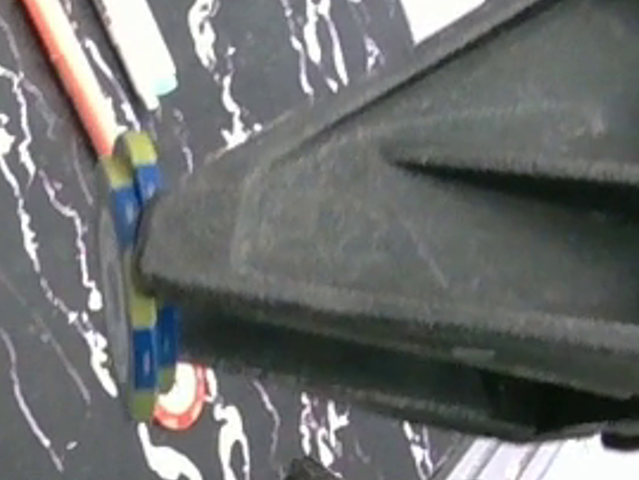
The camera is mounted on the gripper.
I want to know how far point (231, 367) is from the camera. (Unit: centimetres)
17.2cm
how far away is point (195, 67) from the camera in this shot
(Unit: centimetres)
47.8cm
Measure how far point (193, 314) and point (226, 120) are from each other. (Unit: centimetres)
33.3cm
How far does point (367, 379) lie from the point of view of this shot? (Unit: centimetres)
17.6cm
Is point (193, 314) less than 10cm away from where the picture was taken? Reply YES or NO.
NO
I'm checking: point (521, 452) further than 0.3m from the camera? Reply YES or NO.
YES
